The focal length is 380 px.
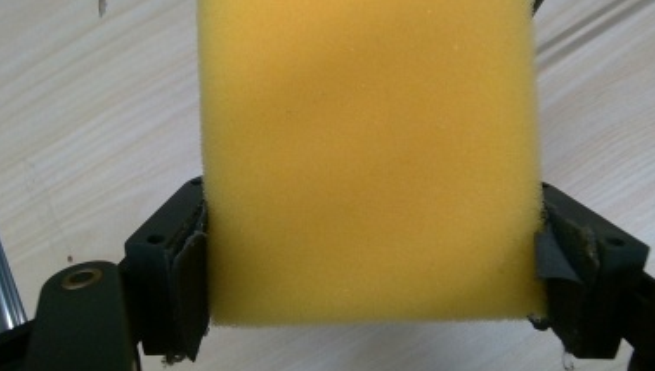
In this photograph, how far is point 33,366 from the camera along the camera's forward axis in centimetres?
4.9

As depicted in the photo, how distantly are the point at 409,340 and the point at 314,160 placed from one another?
4.92 inches

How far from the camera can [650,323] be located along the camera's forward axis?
0.063m

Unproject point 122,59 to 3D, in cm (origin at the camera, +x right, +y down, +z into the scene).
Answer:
(-11.9, -7.3, 21.6)

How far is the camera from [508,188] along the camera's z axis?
0.076m

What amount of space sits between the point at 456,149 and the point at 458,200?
0.010 meters

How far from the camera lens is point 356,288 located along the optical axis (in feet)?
0.252

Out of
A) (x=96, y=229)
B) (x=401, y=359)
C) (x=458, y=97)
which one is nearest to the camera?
(x=458, y=97)

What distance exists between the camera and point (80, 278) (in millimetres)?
67

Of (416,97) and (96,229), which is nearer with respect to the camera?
(416,97)

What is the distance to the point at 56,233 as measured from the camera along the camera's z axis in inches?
7.99

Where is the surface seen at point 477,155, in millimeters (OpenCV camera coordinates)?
(31, -6, 76)

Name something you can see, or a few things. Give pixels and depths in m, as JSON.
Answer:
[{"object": "sponge", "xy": [368, 143], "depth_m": 0.077}]

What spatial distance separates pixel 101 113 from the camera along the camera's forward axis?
21.1 centimetres

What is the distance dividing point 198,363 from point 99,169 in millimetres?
116

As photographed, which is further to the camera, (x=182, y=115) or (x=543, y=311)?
(x=182, y=115)

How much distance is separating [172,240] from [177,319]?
0.048ft

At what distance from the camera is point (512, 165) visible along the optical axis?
0.076m
